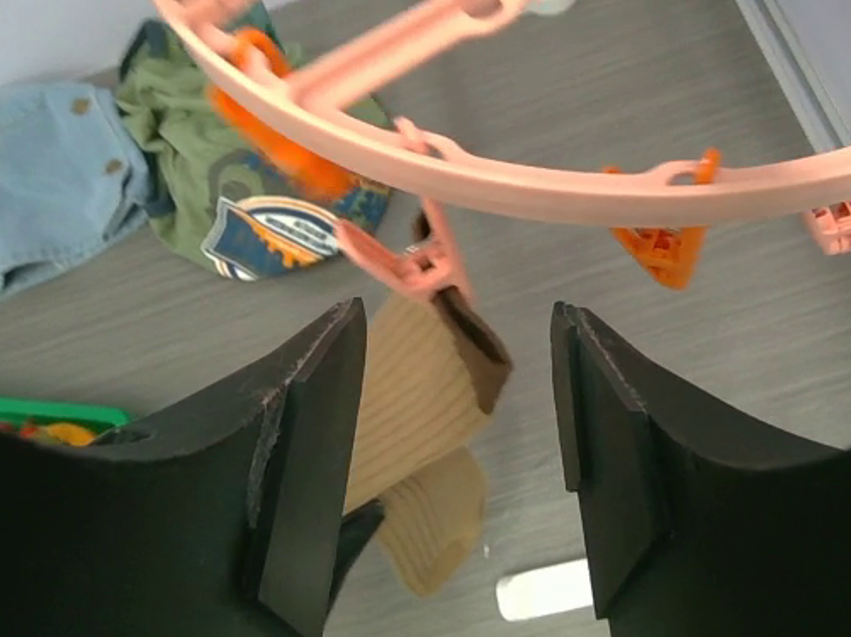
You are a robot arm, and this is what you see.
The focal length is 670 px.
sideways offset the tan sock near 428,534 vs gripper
1.9 centimeters left
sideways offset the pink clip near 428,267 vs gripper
1.0 centimeters left
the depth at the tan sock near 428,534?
34.2 centimeters
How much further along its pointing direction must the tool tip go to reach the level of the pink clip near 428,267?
4.0 centimeters
